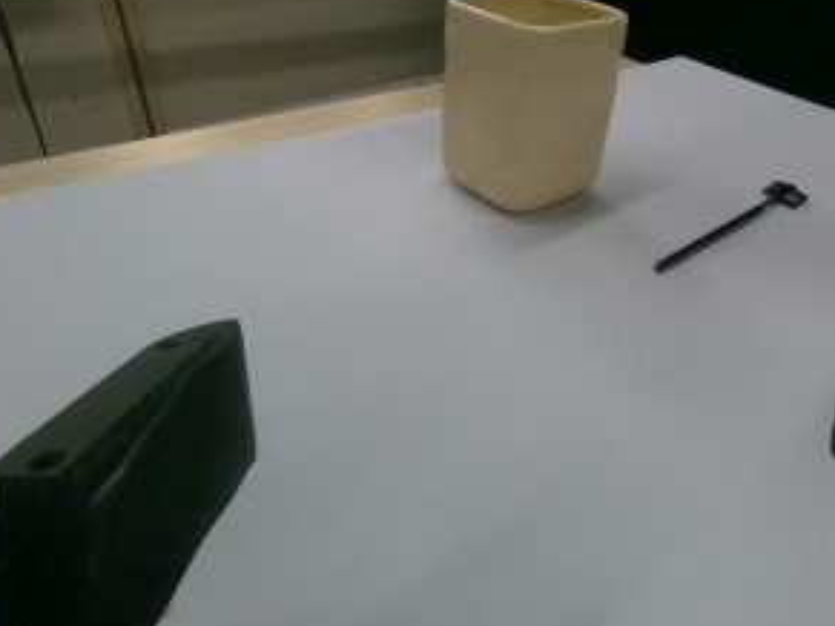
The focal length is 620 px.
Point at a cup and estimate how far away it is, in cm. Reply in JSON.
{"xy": [535, 38], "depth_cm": 31.0}
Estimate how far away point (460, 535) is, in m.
0.207
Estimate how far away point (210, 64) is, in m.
1.416
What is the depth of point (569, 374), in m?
0.272
